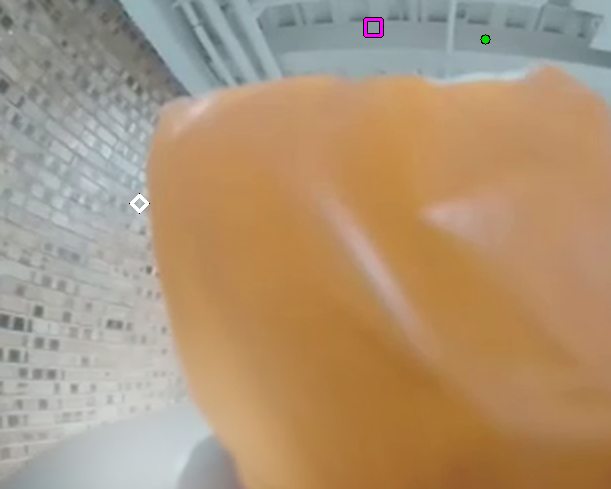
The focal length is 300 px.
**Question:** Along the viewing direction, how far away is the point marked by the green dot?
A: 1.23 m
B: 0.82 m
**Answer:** A

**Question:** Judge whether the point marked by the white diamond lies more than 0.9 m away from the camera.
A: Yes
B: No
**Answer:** A

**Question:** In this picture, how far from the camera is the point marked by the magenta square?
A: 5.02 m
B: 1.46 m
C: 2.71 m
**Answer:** B

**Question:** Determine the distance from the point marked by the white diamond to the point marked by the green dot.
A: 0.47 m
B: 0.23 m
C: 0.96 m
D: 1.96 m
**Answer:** D

